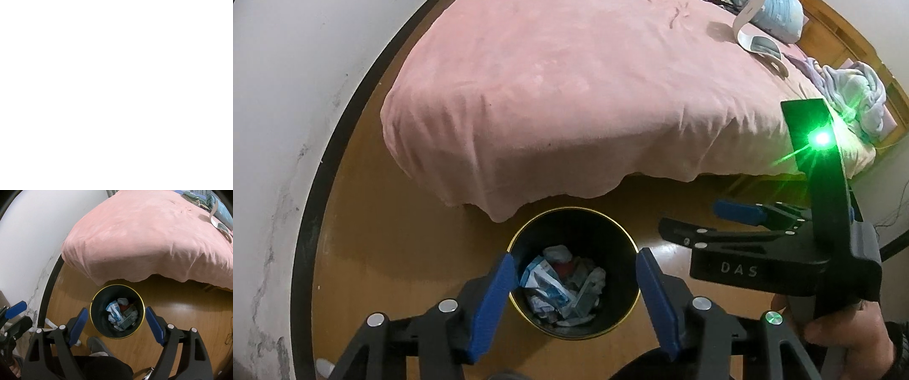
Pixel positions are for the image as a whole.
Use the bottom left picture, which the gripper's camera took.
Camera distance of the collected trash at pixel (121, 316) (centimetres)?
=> 50.9
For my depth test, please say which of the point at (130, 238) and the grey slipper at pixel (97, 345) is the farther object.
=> grey slipper at pixel (97, 345)
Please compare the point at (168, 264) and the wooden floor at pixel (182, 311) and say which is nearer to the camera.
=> point at (168, 264)
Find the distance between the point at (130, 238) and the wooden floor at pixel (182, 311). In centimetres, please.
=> 58.4
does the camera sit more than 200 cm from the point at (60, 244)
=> No.
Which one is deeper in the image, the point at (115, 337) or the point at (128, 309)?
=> point at (128, 309)
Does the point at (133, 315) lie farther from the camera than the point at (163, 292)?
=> No.
